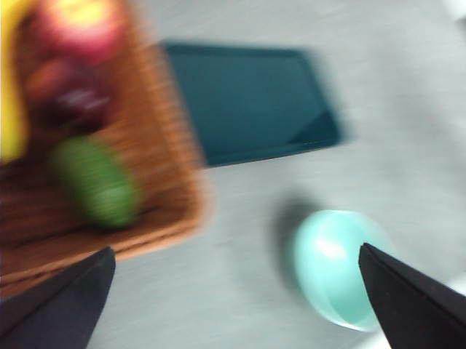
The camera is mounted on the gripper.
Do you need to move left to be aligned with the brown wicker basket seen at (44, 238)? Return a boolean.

True

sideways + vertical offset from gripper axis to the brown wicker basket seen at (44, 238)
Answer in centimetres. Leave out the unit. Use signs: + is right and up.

[-16.0, -7.4]

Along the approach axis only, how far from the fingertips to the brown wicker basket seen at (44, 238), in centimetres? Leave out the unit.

13.3

